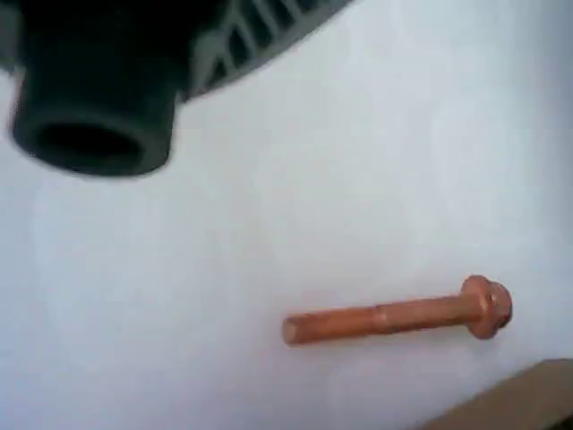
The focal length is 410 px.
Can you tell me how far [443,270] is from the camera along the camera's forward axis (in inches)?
9.73

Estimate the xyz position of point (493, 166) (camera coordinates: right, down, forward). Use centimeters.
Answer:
(12.1, -2.4, 23.3)

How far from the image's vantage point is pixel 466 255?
24.3 centimetres

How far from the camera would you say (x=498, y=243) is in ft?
0.781

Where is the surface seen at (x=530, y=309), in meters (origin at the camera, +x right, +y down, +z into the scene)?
(0.146, 0.059, 0.239)

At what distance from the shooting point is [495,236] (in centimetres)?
23.8

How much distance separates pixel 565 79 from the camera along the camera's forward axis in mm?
219

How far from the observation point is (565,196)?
22.6 centimetres

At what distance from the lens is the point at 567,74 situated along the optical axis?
0.218 metres

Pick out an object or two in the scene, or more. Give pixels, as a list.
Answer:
- copper bolt (394, 317)
- black sleeve (94, 117)

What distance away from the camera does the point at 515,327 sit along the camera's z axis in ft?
0.793
